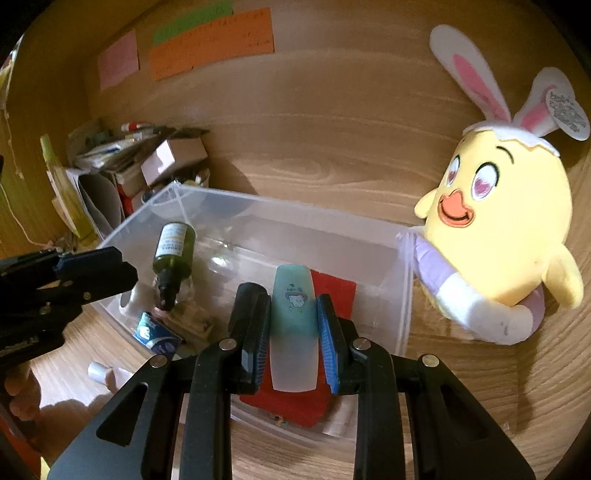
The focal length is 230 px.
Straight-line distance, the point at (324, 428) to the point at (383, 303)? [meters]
roughly 0.122 meters

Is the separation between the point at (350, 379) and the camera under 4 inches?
yep

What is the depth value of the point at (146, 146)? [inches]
roughly 9.3 inches

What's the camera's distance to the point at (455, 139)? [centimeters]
roughly 18.4 centimeters

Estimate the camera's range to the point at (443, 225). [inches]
roughly 5.8 inches

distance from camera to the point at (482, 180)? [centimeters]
roughly 11.1 centimeters

